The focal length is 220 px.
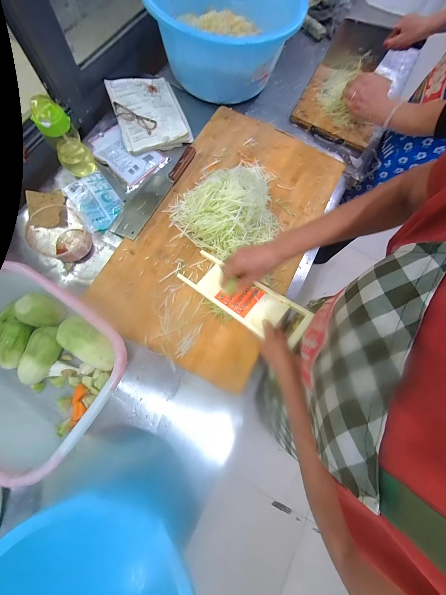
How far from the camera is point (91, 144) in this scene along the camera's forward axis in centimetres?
68.9

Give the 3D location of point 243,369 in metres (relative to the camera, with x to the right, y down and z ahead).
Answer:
(0.050, 0.173, 0.532)

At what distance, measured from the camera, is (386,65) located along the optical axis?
2.966ft

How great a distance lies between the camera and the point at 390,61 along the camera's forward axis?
2.922 feet

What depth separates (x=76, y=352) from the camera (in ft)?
1.614

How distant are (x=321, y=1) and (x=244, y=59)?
2.356ft

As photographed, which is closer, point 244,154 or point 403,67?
point 244,154

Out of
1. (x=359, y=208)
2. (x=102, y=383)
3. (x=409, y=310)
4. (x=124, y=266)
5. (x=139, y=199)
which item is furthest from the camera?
(x=139, y=199)

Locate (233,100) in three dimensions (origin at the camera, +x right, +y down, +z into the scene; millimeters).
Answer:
(35, -667, 750)

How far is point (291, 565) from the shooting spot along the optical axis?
1380 millimetres

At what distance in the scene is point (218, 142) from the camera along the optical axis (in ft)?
2.286

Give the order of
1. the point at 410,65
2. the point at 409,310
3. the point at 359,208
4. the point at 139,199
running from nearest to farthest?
the point at 409,310, the point at 359,208, the point at 139,199, the point at 410,65

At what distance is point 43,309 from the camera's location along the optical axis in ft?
1.599

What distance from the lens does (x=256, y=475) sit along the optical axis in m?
1.305

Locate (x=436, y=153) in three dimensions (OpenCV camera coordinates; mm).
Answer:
(654, -442, 680)

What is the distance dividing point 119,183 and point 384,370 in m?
0.777

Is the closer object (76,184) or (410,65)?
(76,184)

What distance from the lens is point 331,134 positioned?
752mm

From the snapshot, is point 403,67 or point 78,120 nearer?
point 78,120

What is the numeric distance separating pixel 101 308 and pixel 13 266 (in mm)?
187

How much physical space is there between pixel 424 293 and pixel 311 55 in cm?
117.2

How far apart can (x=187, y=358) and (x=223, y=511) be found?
1433 mm

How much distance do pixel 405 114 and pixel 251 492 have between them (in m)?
2.052
